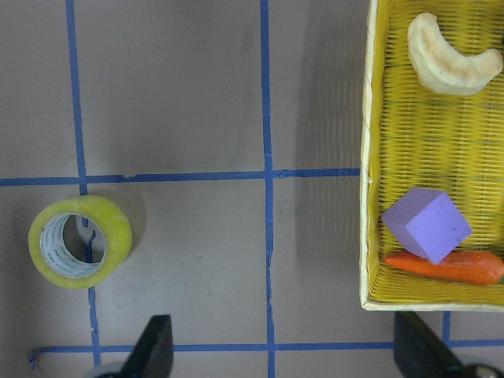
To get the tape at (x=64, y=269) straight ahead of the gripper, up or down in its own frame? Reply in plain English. For pointing at the tape at (x=64, y=269), the required vertical shift in the gripper's own frame is down.
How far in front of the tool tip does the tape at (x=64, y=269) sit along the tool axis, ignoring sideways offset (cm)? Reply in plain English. In the pointing direction, the distance still to close between the jaws and the tape at (x=64, y=269) is 28.9 centimeters.
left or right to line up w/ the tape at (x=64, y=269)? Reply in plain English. Relative to my fingers, the tape at (x=64, y=269) is on my left.
